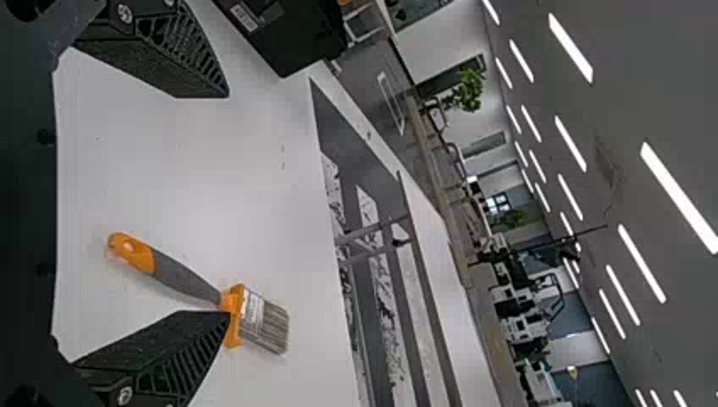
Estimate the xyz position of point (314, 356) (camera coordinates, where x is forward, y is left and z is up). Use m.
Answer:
(0.494, 0.068, -0.209)

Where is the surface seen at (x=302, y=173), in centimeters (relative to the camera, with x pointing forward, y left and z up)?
(66.7, 11.3, 5.1)

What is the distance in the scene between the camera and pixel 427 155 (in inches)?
304.91

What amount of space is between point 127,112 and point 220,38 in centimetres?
28.1

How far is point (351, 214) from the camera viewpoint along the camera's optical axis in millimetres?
2894

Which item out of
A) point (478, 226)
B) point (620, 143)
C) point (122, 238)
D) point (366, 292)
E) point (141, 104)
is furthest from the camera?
point (478, 226)

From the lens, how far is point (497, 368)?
242.09 inches

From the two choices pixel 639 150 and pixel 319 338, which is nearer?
pixel 319 338

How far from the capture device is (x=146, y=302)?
12.15 inches

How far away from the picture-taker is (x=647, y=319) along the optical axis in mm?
6511

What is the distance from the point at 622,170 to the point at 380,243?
3959 millimetres

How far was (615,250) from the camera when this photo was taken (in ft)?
22.485

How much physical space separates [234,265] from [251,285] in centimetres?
3.3

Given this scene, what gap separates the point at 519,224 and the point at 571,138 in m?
6.332

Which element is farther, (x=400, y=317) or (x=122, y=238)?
(x=400, y=317)

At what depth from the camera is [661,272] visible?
5.102 m

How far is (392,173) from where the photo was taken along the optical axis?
4625mm

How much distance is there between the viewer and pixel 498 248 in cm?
910.3

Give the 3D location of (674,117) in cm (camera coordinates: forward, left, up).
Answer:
(331.6, -282.1, 76.4)

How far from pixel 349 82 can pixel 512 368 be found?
6.245 m

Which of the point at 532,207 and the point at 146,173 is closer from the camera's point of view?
the point at 146,173

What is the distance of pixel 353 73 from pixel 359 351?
3685mm

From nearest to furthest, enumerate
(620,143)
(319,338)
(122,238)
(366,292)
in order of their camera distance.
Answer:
1. (122,238)
2. (319,338)
3. (366,292)
4. (620,143)
